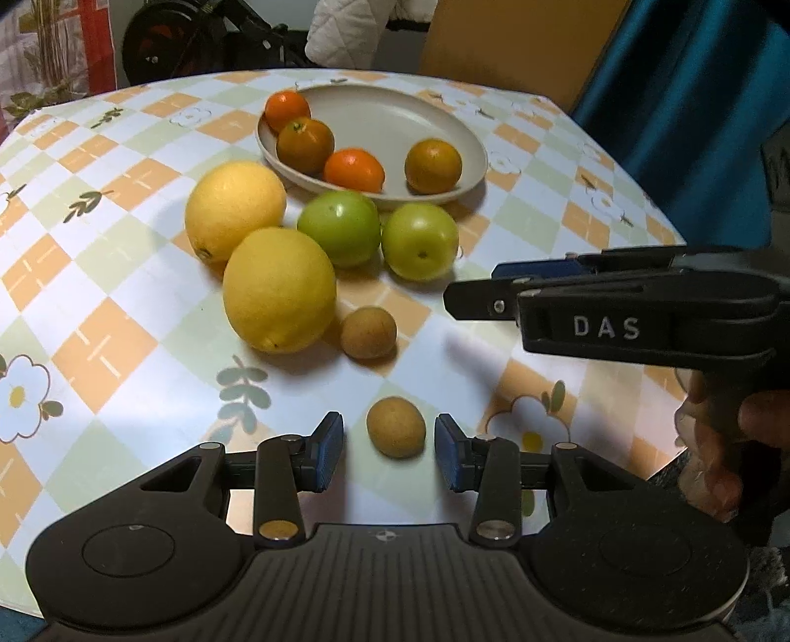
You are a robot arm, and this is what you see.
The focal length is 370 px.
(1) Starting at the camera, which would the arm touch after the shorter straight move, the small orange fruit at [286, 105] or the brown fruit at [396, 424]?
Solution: The brown fruit
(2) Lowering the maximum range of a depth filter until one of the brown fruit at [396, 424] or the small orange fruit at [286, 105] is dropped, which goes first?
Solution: The small orange fruit
